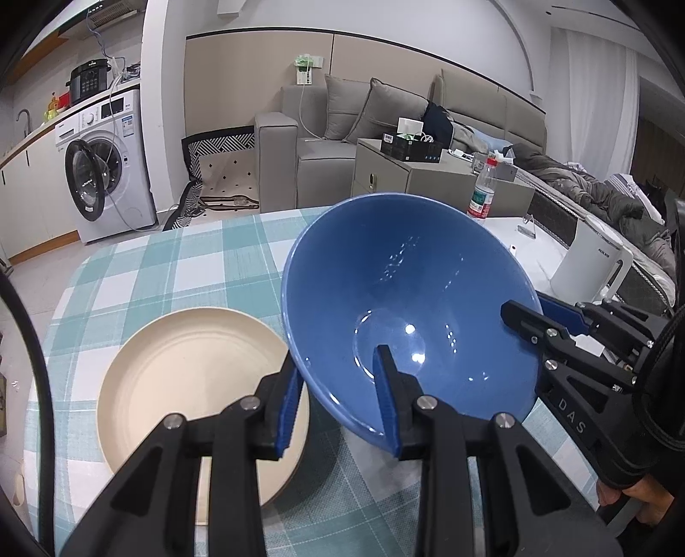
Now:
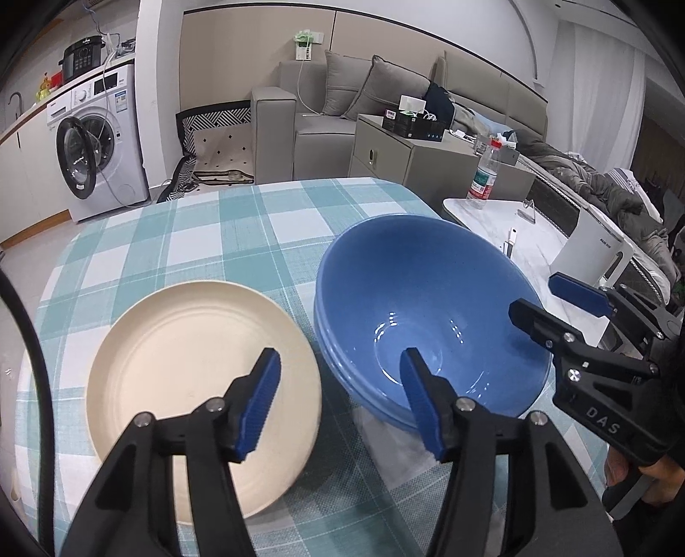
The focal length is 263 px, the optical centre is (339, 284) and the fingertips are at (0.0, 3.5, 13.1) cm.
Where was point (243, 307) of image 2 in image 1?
[243, 333]
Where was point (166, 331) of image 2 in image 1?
[173, 352]
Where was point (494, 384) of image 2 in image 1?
[481, 395]
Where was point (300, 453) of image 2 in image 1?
[289, 463]
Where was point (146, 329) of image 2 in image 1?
[154, 350]
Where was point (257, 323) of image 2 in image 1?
[256, 348]
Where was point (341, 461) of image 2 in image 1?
[331, 473]
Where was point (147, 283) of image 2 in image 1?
[155, 308]
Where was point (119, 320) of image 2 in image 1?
[129, 340]
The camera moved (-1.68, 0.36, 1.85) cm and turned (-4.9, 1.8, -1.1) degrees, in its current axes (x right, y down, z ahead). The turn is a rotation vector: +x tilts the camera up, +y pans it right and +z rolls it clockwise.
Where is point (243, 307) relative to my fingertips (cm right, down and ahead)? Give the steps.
Match in image 1: (243, 333)
Lens distortion: too large to triangulate
Depth by eye: about 21.7 cm
Right of the camera: about -8.4 cm
Down from the camera: about 2.0 cm
Offset = (right, down, depth) - fingertips = (-8.4, 2.0, 21.7) - (0.0, 3.5, 13.1) = (-8.4, -1.5, 8.6) cm
Between the fingers? no
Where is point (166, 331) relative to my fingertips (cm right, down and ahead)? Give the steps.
Match in image 1: (173, 352)
Lens distortion: too large to triangulate
Depth by eye: about 20.4 cm
Right of the camera: about -16.2 cm
Down from the camera: about 4.4 cm
Offset = (right, down, depth) - fingertips = (-16.2, 4.4, 20.4) - (0.0, 3.5, 13.1) = (-16.2, 0.9, 7.3) cm
Between the fingers? no
